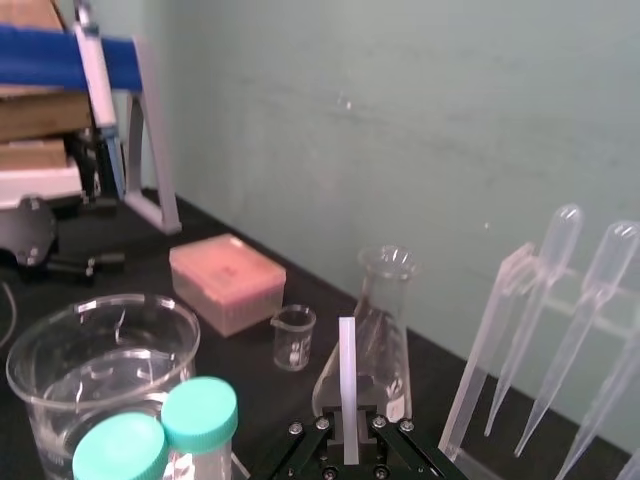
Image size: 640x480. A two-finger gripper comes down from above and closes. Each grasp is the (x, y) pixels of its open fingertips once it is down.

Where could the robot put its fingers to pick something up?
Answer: [[268, 350], [314, 331]]

